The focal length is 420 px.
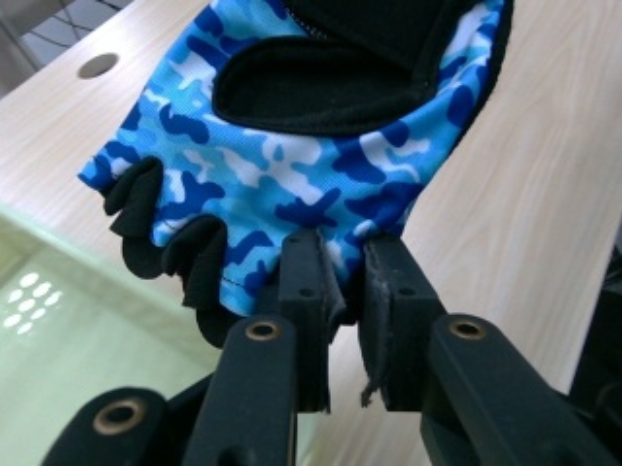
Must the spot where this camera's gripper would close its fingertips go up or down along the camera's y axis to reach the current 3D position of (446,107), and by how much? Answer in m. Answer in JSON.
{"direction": "up", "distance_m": 0.035}

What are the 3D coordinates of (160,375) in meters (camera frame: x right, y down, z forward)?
(-0.085, 0.080, 0.235)

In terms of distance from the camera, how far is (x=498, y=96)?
0.31m

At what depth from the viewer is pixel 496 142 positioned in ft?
0.93

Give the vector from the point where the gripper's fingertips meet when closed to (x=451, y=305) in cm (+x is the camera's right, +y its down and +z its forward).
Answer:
(6.7, 3.1, 11.1)

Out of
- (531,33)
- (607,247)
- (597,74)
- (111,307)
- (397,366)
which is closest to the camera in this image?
(397,366)

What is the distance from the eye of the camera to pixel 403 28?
3.89 inches

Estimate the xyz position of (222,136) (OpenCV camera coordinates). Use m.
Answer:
(-0.020, -0.022, 0.095)

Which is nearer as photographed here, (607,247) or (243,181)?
(243,181)

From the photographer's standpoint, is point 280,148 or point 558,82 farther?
point 558,82

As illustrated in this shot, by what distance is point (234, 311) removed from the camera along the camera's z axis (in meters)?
0.10

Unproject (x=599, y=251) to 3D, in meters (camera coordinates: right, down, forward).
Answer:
(0.153, 0.010, 0.225)

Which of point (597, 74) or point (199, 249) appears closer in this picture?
point (199, 249)

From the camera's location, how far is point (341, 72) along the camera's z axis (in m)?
0.10

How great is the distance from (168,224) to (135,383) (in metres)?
0.17

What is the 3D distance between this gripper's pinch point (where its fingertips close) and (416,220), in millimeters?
158

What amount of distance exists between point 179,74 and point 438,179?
207 millimetres

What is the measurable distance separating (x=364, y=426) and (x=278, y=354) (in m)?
0.16

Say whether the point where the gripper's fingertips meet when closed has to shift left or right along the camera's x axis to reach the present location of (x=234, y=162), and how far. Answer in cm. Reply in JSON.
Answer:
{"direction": "left", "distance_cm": 2.6}

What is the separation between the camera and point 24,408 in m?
0.24

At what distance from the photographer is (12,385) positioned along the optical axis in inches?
9.83

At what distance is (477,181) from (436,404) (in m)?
0.22

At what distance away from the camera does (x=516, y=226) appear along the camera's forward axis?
0.24 meters

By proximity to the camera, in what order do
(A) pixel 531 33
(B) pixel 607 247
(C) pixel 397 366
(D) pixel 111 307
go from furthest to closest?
(A) pixel 531 33 > (D) pixel 111 307 > (B) pixel 607 247 > (C) pixel 397 366

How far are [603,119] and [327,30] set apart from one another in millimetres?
256

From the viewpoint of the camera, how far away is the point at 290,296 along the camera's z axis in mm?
72

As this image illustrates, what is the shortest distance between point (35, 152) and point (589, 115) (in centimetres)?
45.7
